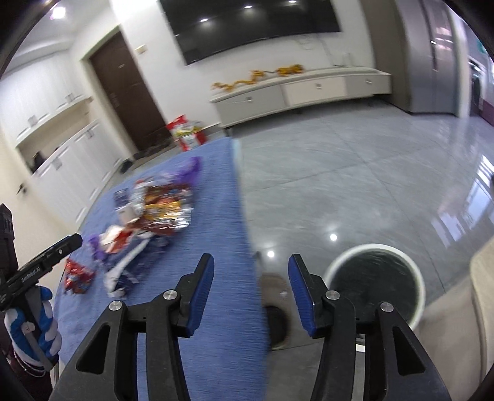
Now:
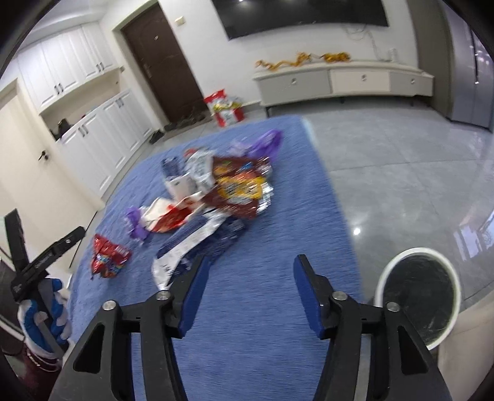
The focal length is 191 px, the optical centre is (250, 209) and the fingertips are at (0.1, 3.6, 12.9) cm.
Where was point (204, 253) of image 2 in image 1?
[140, 266]
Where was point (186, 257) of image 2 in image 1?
[126, 270]
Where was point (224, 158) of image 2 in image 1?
[155, 186]
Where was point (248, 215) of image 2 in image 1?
[168, 233]
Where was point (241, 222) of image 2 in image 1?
[165, 239]
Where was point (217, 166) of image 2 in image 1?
[149, 194]
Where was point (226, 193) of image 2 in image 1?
[151, 217]
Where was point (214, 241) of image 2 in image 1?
[146, 256]
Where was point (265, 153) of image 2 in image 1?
[187, 179]
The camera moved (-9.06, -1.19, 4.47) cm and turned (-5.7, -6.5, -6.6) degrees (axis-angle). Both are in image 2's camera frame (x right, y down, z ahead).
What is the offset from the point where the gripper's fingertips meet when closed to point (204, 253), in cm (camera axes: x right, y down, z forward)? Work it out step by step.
Match in image 1: (140, 266)
Lens distortion: too large to triangulate
Depth by eye ≈ 22.7 cm
Right of the camera ≈ -5.7 cm
Down from the camera ≈ 5.3 cm
From the fingertips = (right, down, depth) - fingertips = (-5.7, 5.3, 22.7) - (0.1, 3.6, 12.9) = (-5.8, 1.7, 9.8) cm
Would the fingertips close on that exact spot? no
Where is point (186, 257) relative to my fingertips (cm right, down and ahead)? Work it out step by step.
Match in image 1: (126, 270)
Lens distortion: too large to triangulate
Depth by eye ≈ 21.6 cm
Right of the camera ≈ -7.7 cm
Down from the camera ≈ 5.8 cm
From the fingertips = (right, down, depth) - fingertips = (-7.7, 5.8, 21.6) - (0.1, 3.6, 12.9) = (-7.8, 2.2, 8.7) cm
Would the fingertips close on that exact spot? no
